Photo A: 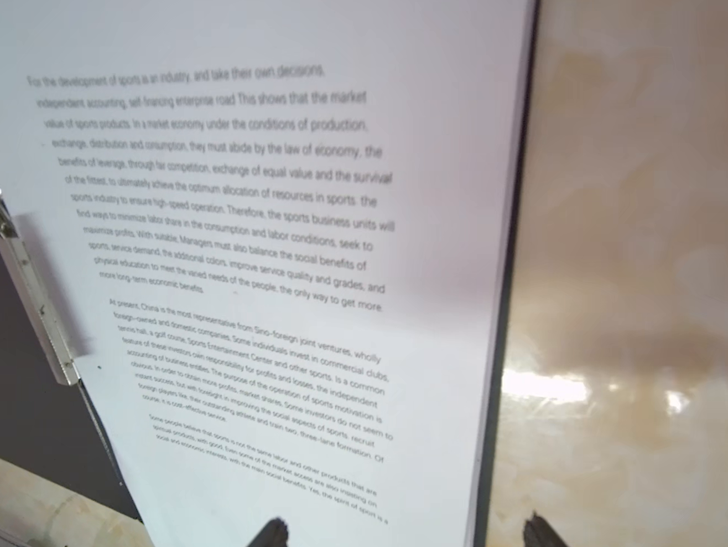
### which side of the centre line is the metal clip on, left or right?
left

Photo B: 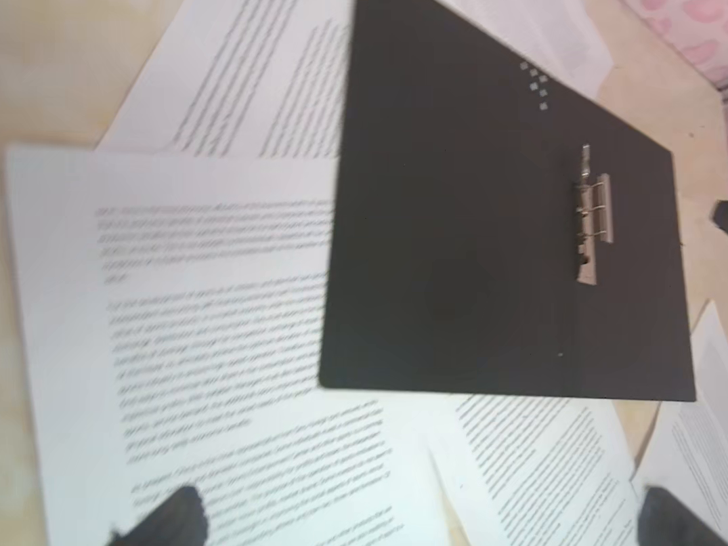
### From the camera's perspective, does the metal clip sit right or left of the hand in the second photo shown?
right

